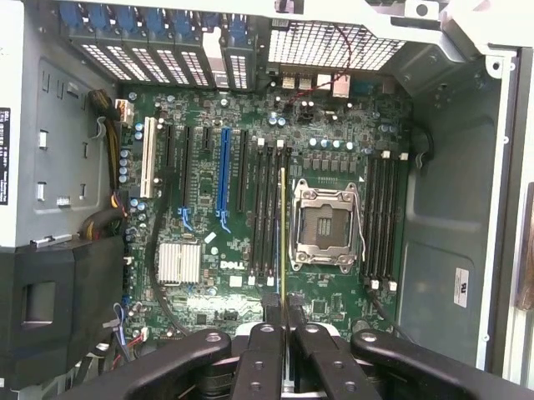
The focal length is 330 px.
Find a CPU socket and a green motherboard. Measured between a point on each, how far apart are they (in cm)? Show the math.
CPU socket: pixel (323, 229), depth ~ 37.0 cm
Green motherboard: pixel (242, 152), depth ~ 36.2 cm
Offset across the image ~ 12.5 cm
Depth offset = 37.0 - 36.2 = 0.8 cm
Straight-line distance = sqrt(offset across the image**2 + depth offset**2) = sqrt(12.5**2 + 0.8**2) = 12.5 cm
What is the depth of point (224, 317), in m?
0.372
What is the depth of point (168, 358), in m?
0.088
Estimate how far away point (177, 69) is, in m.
0.309
